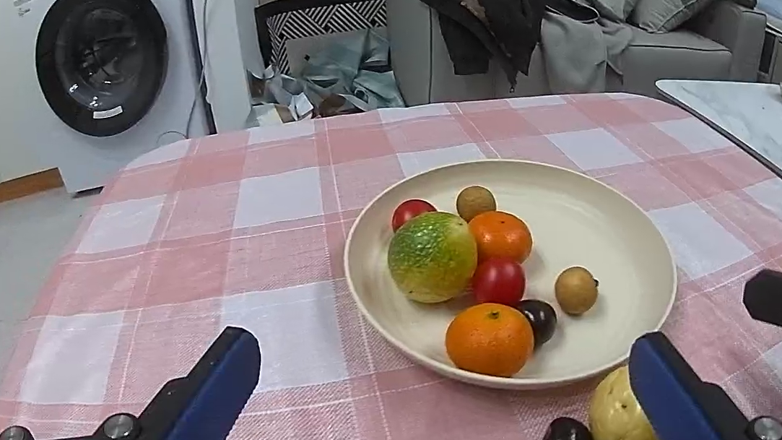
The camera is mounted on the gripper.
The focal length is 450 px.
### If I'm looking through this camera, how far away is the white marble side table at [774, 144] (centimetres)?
around 65 centimeters

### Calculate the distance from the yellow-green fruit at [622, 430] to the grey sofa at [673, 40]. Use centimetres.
around 150 centimeters

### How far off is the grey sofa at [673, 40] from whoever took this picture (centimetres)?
around 130 centimeters

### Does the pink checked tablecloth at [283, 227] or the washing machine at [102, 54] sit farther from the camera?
the washing machine

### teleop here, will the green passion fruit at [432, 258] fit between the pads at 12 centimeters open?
yes

